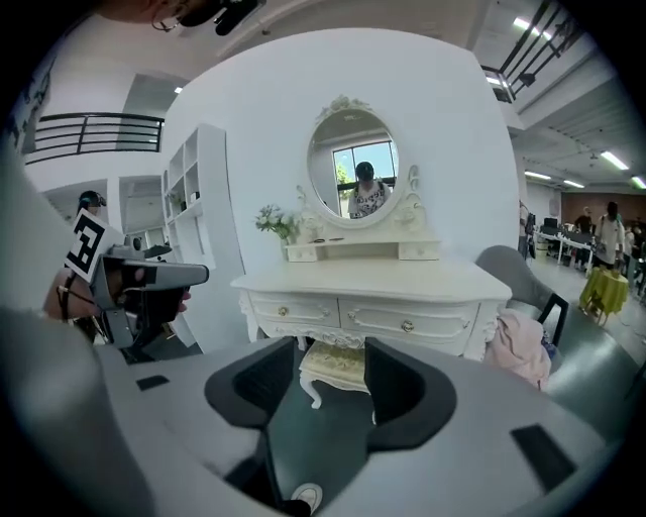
> What distance separates the stool at x=338, y=365 from the camera in cm?
Close to 52.4 cm.
> Estimate the real-world distance between the stool at x=338, y=365 and the point at x=258, y=329. Answer in cm.
approx 40.1 cm
> At what distance from the camera does the point at x=344, y=128 appear in cm?
Close to 62.7 cm.
> Tell me how far into the scene the point at x=228, y=239 sits, measured from the camera. Answer in cm.
Approximately 106.3 cm.
> Depth reading at the point at x=258, y=329 in cm?
It's roughly 66.2 cm from the lens.
> Say the depth of the point at x=260, y=245. Answer in cm.
Maybe 103.5 cm.
> When you look at this photo, can you tell me which of the two, the point at x=394, y=308 or the point at x=447, y=144, is positioned farther away from the camera that took it?
The point at x=447, y=144 is farther.
> Depth to the point at x=435, y=135, please. Answer in cm.
47.9 cm or so.
